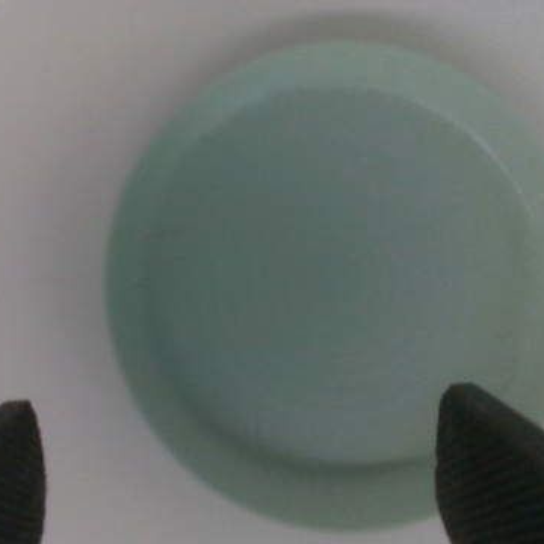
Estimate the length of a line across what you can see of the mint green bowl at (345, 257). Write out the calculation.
Real size ≈ 19.4 cm
Opposite edges: (157, 430), (526, 132)
Size in pixels = √((526 - 157)² + (430 - 132)²) = 474 px
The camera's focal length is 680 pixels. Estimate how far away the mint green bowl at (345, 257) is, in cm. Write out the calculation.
Depth = focal length × real size / size in pixels = 680 × 19.4 / 474 = 27.8 cm
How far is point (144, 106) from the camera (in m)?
0.28
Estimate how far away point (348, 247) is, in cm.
27.9
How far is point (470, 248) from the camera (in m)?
0.28
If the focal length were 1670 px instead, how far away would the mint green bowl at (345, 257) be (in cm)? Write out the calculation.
Depth = focal length × real size / size in pixels = 1670 × 19.4 / 474 = 68.4 cm
